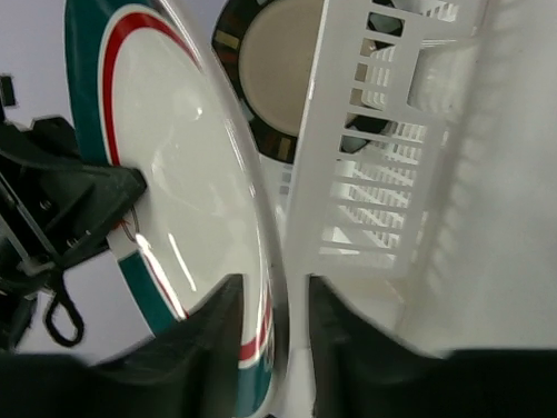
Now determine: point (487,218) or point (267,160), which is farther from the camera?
point (267,160)
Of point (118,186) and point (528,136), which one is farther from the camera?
point (528,136)
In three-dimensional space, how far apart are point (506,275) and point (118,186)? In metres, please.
0.263 m
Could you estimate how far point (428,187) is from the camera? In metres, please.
0.406 m
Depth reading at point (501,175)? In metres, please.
0.326 m
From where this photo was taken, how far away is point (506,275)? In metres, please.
0.305 m
